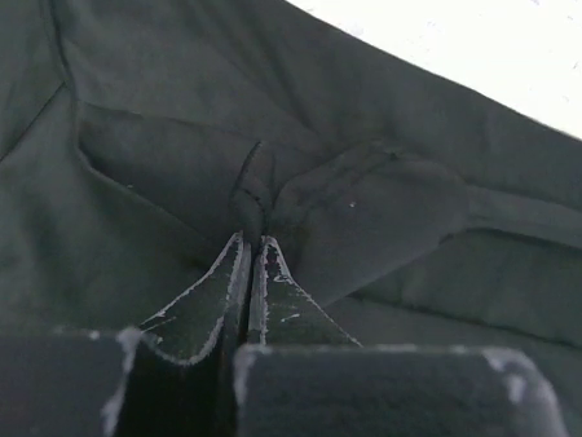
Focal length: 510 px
How far is point column 439, row 310 from where the picture was taken, in cm? Round it.
30 centimeters
In this picture, how far from the camera is point column 36, row 290, in cm? Round it.
22 centimeters
Distance from camera to point column 565, row 398 minus distance to point column 4, row 136: what is it, in cm? Round it.
14 centimeters
If you stretched a string from point column 157, row 322 straight to point column 4, row 136, how long would it be, in cm? Round it.
16 centimeters
